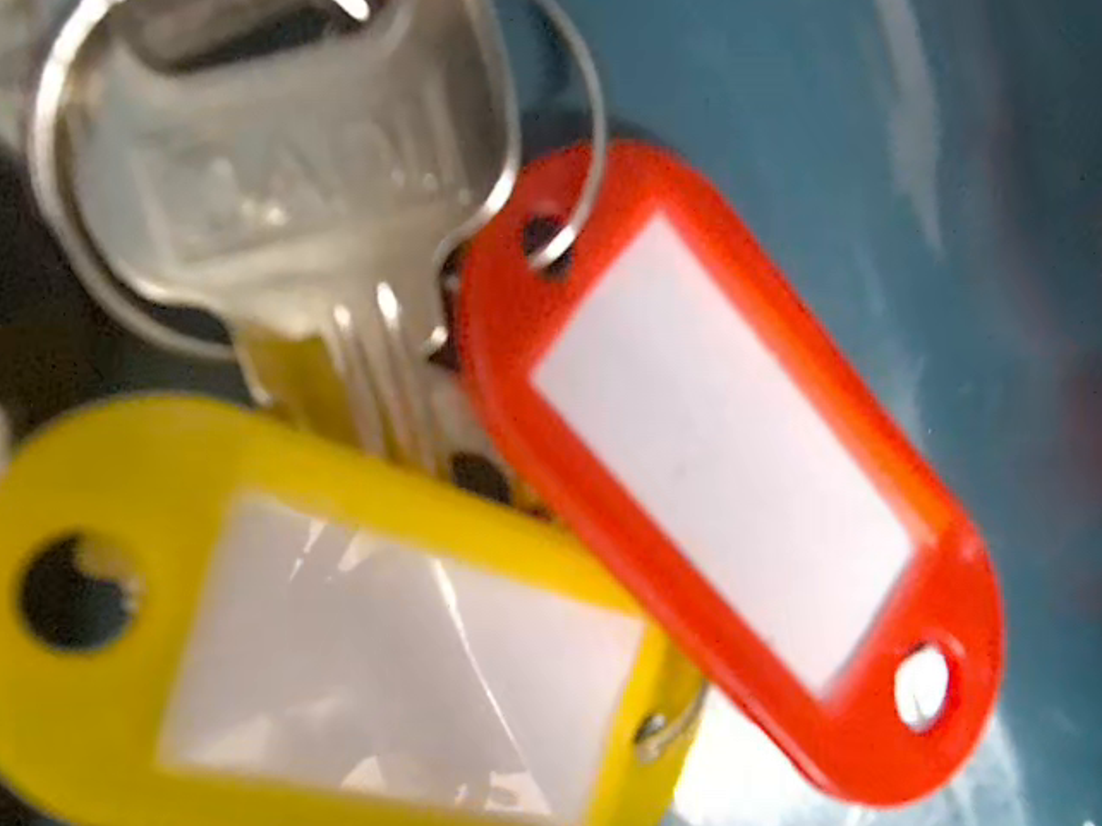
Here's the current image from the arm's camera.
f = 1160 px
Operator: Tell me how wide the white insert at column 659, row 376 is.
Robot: approx. 1.2 centimeters
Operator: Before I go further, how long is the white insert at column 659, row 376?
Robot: approx. 2.9 centimeters
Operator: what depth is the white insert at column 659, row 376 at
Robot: approx. 7.1 centimeters
